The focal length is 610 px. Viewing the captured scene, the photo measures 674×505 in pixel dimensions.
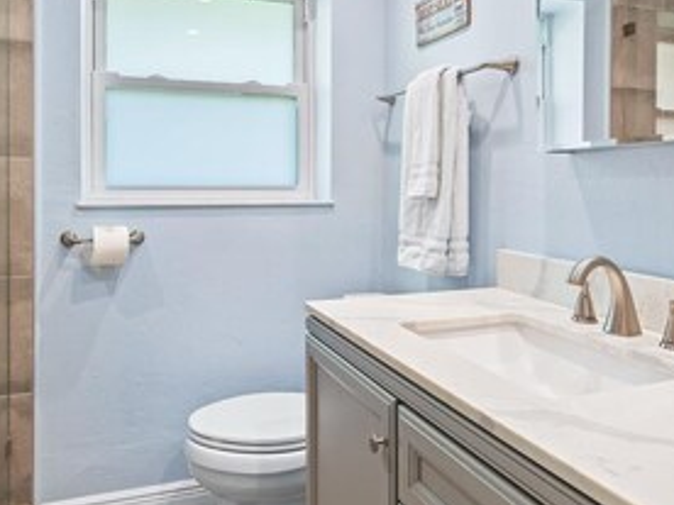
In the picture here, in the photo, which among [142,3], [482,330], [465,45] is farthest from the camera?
[142,3]

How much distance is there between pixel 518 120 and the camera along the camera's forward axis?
60.1 inches

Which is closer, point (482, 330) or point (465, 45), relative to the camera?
point (482, 330)

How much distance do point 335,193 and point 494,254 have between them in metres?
0.71

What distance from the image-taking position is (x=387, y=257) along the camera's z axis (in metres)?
2.25

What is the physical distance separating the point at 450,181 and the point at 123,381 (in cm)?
120

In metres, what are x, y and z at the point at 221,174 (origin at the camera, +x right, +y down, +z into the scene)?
(-0.42, -0.29, 2.15)

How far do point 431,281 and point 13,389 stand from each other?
1307mm

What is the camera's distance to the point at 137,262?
1.95m

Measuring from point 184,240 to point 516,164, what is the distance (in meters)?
1.07

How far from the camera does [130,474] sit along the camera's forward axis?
6.66 feet

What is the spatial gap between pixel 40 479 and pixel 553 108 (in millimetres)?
1805

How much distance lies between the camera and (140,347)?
199cm

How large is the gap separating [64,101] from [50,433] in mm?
1017

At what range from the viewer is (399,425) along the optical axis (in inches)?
39.2

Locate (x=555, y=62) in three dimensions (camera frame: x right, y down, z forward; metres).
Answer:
(0.50, -0.44, 1.36)

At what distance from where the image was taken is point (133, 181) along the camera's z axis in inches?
80.5

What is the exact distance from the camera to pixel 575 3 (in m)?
1.29

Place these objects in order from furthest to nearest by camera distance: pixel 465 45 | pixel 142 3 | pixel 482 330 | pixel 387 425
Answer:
pixel 142 3 > pixel 465 45 > pixel 482 330 > pixel 387 425

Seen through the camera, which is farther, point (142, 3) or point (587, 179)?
point (142, 3)

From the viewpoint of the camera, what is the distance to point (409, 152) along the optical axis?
1.79 meters

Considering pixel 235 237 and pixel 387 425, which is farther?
pixel 235 237

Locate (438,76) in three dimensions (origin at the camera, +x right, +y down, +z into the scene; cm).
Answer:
(28, -50, 168)
